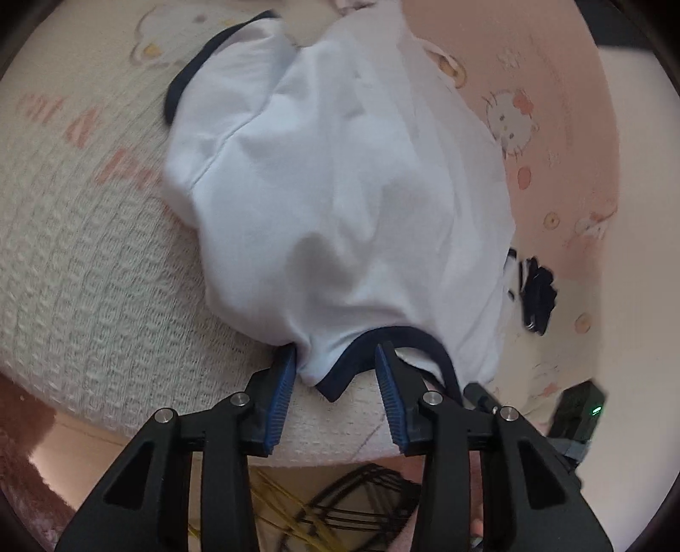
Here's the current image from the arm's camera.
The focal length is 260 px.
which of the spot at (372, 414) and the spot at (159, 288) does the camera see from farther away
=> spot at (372, 414)
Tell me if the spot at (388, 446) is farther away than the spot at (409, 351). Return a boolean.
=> True
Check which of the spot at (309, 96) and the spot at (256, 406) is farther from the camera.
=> spot at (309, 96)
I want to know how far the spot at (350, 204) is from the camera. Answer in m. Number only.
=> 0.114
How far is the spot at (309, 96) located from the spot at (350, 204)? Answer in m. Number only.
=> 0.059
